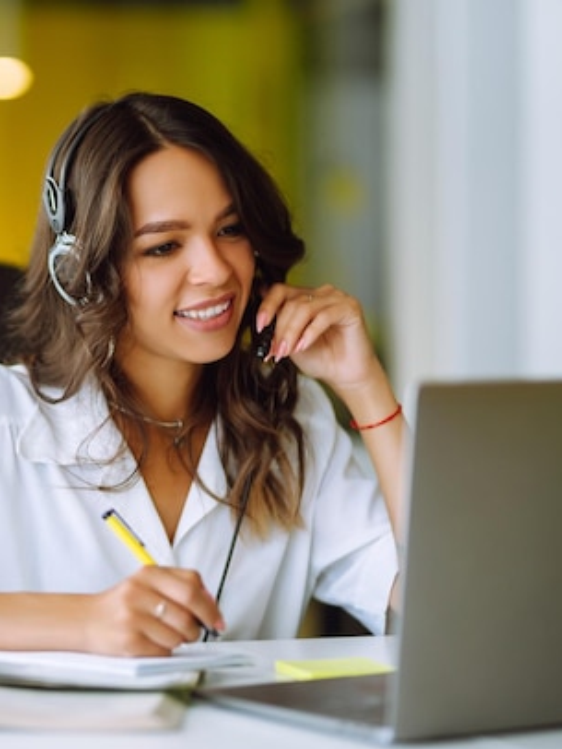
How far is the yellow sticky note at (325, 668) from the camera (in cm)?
164.9
